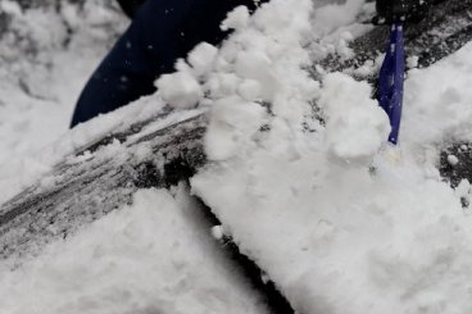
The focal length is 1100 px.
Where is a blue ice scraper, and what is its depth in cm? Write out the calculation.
Pixel: (393, 80)
Opposite edges: (391, 142), (396, 22)
Size in pixels = sqrt((396 - 391)^2 + (142 - 22)^2) = 120 px
Physical size ≈ 17.1 cm
Depth = focal length * physical size / size in pixels = 1100 * 17.1 / 120 = 156.8 cm
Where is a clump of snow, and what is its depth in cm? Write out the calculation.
Pixel: (352, 119)
Opposite edges: (335, 73), (368, 163)
Size in pixels = sqrt((368 - 335)^2 + (163 - 73)^2) = 96 px
Physical size ≈ 12.3 cm
Depth = focal length * physical size / size in pixels = 1100 * 12.3 / 96 = 140.9 cm
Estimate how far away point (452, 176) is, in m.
1.52
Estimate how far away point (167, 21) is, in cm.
191.5
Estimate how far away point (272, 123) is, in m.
1.44
